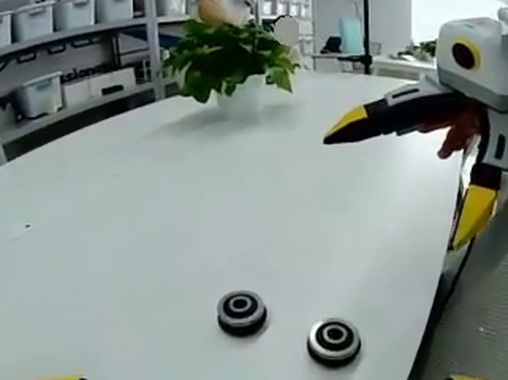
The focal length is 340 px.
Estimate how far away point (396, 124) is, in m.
0.262
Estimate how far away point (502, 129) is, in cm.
20.9
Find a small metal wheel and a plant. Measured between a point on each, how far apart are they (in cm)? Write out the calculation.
Small metal wheel: pixel (334, 342), depth: about 25.2 cm
Plant: pixel (217, 57), depth: about 78.6 cm
Difference across the image: about 58.1 cm
Depth difference = 78.6 - 25.2 = 53.4 cm
Total distance = sqrt(difference across the image^2 + depth difference^2) = sqrt(58.1^2 + 53.4^2) = 78.9 cm
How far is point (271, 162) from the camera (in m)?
0.623
